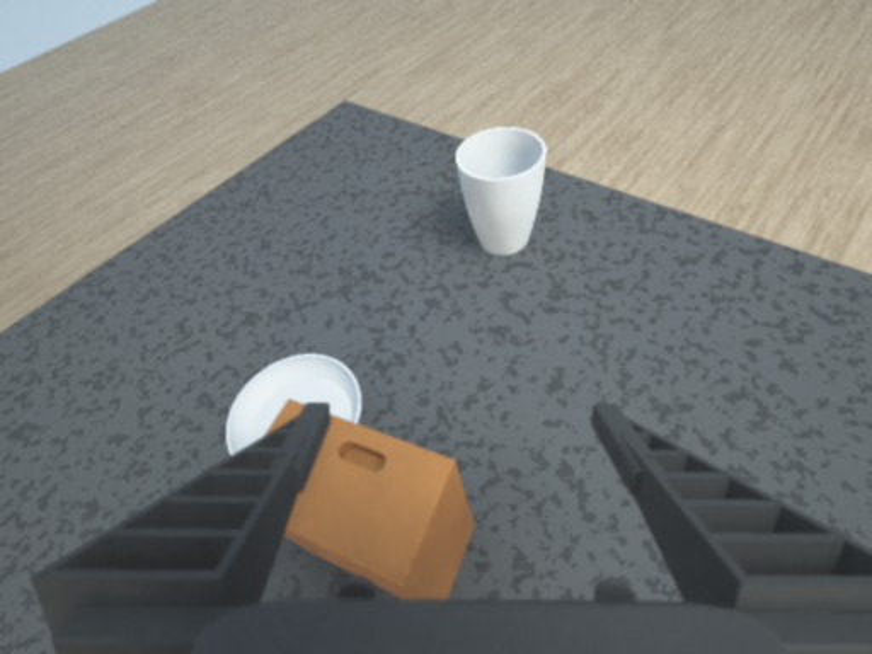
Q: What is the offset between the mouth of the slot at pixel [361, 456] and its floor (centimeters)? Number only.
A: 0.6
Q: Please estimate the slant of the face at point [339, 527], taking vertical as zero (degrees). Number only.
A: 90
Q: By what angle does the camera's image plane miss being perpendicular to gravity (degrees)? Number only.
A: 38
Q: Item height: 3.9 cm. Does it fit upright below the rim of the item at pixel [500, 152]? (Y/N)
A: Y
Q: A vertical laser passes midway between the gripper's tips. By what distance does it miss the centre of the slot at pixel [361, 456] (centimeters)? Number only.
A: 3.3
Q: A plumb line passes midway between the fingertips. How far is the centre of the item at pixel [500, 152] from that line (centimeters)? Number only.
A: 16.9
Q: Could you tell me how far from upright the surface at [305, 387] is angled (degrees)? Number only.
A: 89
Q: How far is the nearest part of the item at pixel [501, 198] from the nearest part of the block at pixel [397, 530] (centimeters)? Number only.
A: 14.6
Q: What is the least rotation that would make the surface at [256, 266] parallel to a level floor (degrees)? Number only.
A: 0
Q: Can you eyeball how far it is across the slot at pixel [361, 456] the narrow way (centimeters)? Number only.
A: 0.6
